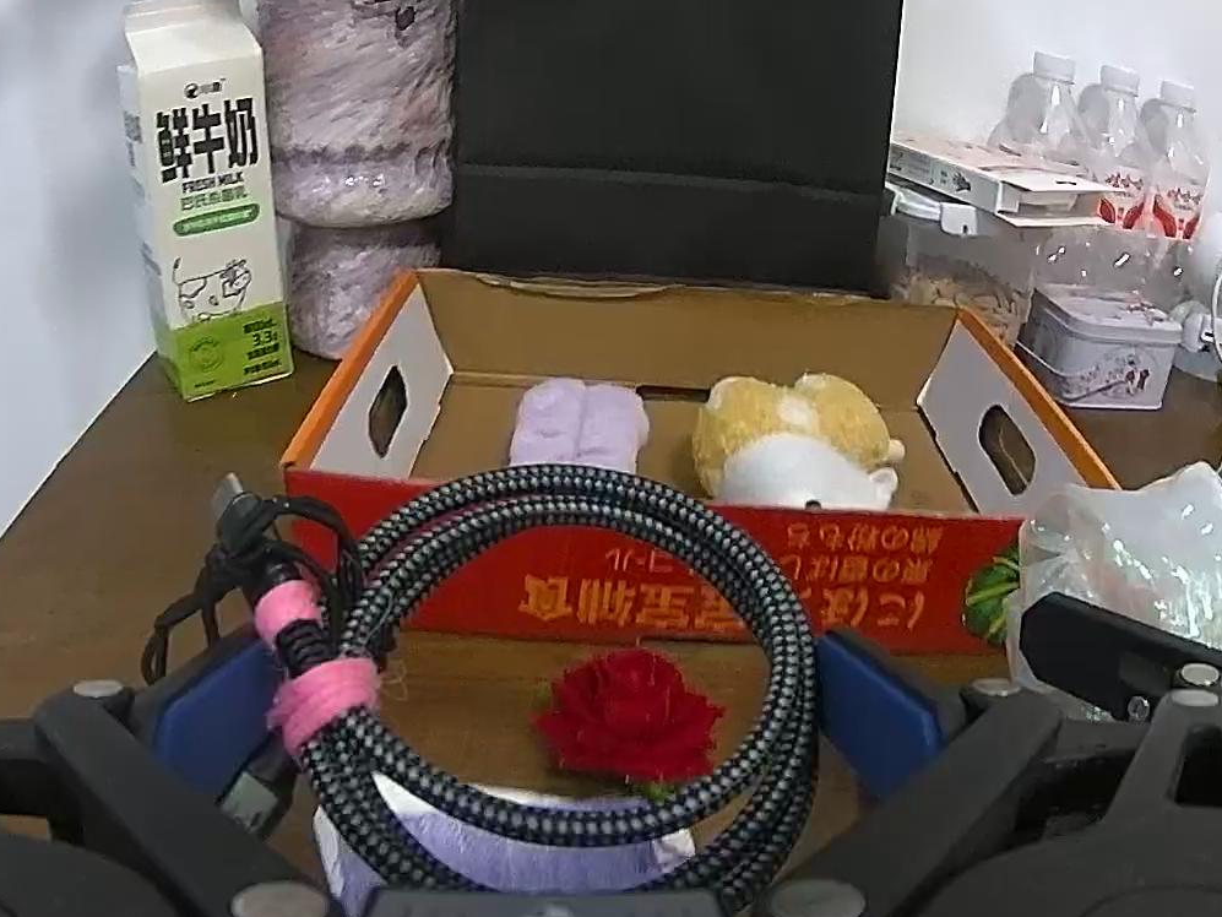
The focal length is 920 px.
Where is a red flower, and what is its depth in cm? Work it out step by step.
Location: (620, 712)
Edge pixels: (552, 699), (712, 729)
Span in the image = sqrt((712 - 552)^2 + (729 - 699)^2) = 163 px
True span ≈ 5.2 cm
Depth = focal length * true span / span in the image = 920 * 5.2 / 163 = 29.3 cm
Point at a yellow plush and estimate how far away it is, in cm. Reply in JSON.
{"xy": [825, 408], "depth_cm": 40.7}
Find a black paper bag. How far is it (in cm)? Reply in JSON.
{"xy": [675, 76], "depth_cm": 48.3}
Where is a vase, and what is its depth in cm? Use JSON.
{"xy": [356, 48], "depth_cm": 45.9}
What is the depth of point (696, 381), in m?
0.524
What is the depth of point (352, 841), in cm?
11.7
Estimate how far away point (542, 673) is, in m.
0.324
